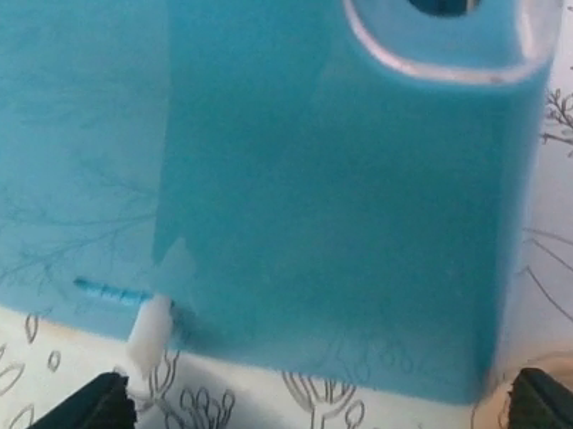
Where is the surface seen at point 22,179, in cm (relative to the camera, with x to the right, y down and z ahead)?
(-3.5, -0.5, 8.3)

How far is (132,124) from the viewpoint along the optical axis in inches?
2.70

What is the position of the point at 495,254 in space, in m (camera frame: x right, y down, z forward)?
(0.024, 0.005, 0.069)

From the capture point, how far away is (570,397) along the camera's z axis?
8.1cm

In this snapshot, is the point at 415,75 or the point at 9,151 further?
the point at 9,151

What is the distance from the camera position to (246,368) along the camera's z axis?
0.351ft

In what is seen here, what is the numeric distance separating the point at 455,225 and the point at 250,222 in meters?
0.025

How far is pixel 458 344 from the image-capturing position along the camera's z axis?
0.085 meters

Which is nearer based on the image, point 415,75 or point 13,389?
point 415,75

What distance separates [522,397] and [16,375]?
8.6 cm

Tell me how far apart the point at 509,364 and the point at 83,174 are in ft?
0.245

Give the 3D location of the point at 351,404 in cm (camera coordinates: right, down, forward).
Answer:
(1.1, 3.1, 10.2)

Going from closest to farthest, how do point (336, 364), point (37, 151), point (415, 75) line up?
point (415, 75)
point (37, 151)
point (336, 364)

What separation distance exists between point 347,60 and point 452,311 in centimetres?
4.0

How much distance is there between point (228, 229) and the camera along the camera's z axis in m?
0.079

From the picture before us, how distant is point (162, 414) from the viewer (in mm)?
104

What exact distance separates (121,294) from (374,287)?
44 millimetres

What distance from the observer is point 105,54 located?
0.062m

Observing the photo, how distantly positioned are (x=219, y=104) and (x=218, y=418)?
0.061m

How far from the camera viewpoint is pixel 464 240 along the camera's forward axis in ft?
0.223

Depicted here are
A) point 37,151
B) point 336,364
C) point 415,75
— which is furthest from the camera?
point 336,364

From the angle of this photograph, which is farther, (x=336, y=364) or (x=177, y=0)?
(x=336, y=364)

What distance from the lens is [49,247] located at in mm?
95
